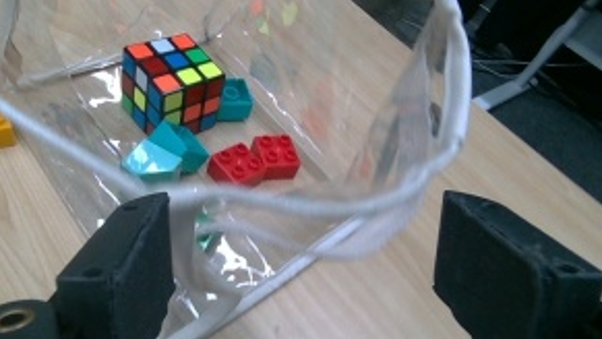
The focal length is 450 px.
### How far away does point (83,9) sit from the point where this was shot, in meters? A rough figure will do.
roughly 0.42 meters

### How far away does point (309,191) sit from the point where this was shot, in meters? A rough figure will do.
roughly 0.36 meters

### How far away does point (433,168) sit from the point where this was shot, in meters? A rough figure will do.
roughly 0.16 meters

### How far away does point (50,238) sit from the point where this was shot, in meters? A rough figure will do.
roughly 0.27 meters

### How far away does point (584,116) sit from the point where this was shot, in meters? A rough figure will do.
roughly 2.02 meters

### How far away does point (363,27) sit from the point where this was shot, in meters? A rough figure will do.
roughly 0.57 meters

